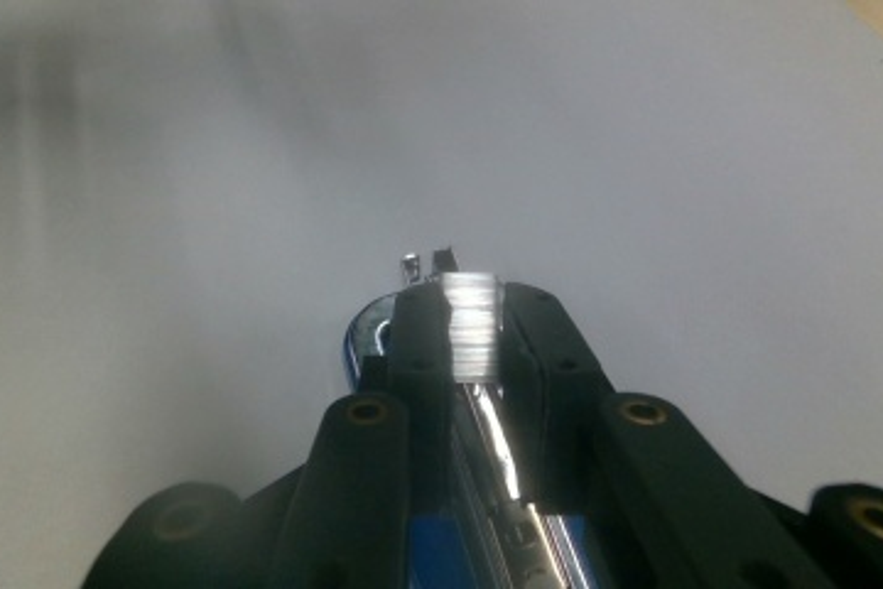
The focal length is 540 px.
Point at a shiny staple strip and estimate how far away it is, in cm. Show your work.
Position in the image: (469, 322)
Edges: (472, 273), (472, 381)
Size in the image = 381 - 273 = 108 px
Real size ≈ 2.0 cm
Distance from the camera = focal length × real size / size in the image = 540 × 2.0 / 108 = 10.0 cm
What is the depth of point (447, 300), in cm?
9.6
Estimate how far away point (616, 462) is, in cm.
6.2
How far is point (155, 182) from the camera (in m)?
0.21
